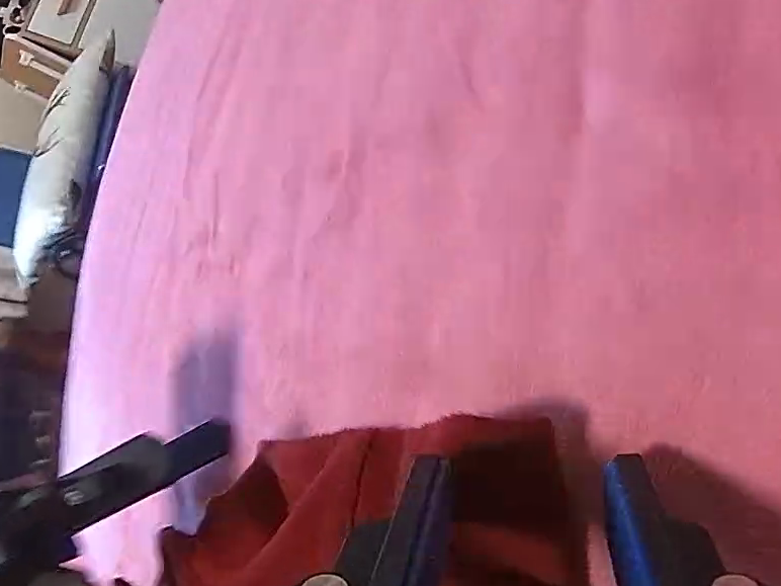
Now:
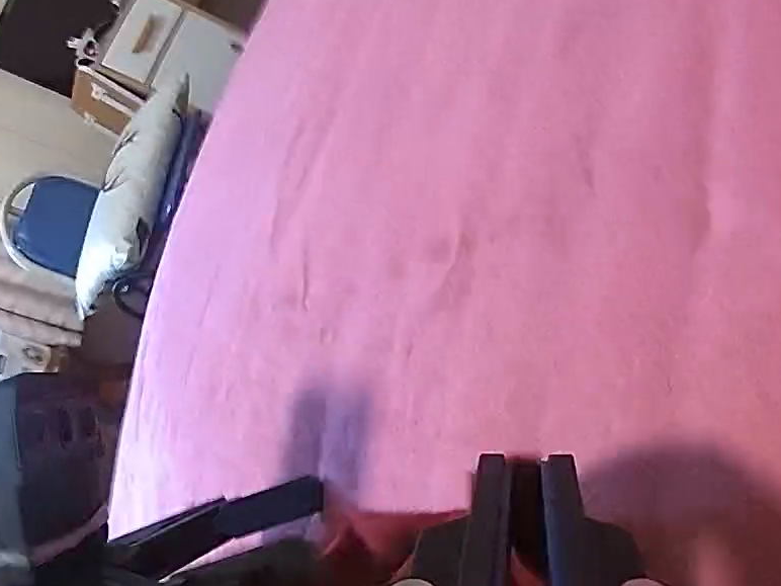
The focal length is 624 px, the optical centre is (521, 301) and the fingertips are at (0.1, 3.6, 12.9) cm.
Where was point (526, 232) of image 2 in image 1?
[411, 141]
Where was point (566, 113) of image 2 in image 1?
[450, 22]
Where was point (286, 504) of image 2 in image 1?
[198, 451]
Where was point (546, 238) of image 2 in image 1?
[430, 145]
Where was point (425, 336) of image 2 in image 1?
[321, 258]
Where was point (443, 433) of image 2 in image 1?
[336, 352]
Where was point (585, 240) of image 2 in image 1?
[465, 143]
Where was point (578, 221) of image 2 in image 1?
[459, 125]
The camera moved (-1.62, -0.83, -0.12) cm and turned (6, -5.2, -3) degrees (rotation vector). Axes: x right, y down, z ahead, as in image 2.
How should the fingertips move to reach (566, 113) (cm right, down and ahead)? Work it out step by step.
In image 1: (450, 22)
Lens distortion: too large to triangulate
Depth by eye: about 19.4 cm
Right of the camera: about 1.4 cm
Down from the camera: about -6.0 cm
From the fingertips = (right, down, depth) - fingertips = (1.4, -6.0, 19.4) - (0.1, 3.6, 12.9) = (1.3, -9.6, 6.5) cm
Would the fingertips close on that exact spot? no
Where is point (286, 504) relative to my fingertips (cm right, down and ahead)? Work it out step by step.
In image 1: (198, 451)
Lens distortion: too large to triangulate
Depth by eye: about 22.2 cm
Right of the camera: about -9.2 cm
Down from the camera: about 7.9 cm
From the fingertips = (right, down, depth) - fingertips = (-9.2, 7.9, 22.2) - (0.1, 3.6, 12.9) = (-9.3, 4.3, 9.3) cm
Would the fingertips close on that exact spot? no
